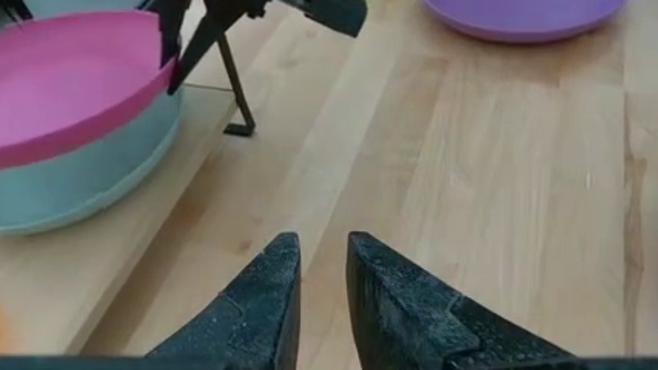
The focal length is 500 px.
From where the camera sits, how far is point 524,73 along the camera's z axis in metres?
0.45

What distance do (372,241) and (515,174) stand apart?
29.9cm

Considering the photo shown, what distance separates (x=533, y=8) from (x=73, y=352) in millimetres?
497

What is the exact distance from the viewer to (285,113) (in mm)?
443

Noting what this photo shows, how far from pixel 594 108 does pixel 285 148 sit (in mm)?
245

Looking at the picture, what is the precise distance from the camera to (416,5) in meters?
0.54

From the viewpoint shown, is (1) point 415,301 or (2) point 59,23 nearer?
(1) point 415,301

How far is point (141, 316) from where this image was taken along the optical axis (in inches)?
12.73

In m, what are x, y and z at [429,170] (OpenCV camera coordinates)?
(0.074, -0.011, 0.385)

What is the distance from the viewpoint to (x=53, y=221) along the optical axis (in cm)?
28.9

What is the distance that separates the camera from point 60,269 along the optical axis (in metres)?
0.30

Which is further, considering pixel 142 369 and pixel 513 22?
pixel 513 22

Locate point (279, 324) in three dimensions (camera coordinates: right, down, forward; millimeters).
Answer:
(-7, 19, 67)

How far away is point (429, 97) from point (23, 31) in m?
0.33

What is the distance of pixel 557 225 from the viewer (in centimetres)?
34.3

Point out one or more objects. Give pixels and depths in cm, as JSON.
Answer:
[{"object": "pale teal plate", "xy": [54, 187], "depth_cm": 33.8}, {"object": "shelf", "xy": [145, 241], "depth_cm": 31.5}]

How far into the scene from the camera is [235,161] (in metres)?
0.41

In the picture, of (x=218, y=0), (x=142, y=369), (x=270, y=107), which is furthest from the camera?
(x=270, y=107)
